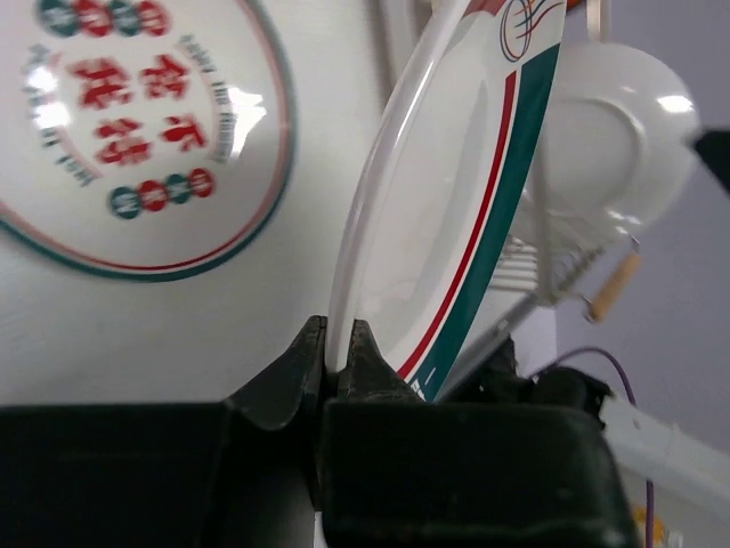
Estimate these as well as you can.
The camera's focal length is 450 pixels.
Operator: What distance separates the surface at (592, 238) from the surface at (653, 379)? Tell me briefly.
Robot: Straight line: 44.9 centimetres.
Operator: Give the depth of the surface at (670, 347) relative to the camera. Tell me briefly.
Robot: Roughly 71.5 centimetres.
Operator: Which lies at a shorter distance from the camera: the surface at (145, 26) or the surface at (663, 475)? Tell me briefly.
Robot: The surface at (145, 26), it seems.
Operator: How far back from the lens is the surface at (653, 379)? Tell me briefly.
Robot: Estimated at 74.9 centimetres.
